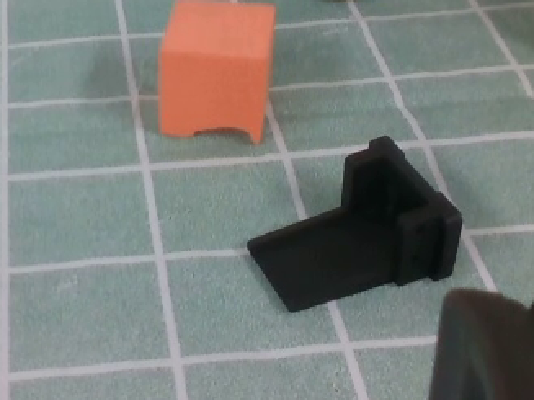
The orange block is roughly 4 cm across.
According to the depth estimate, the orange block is 33 cm from the camera.
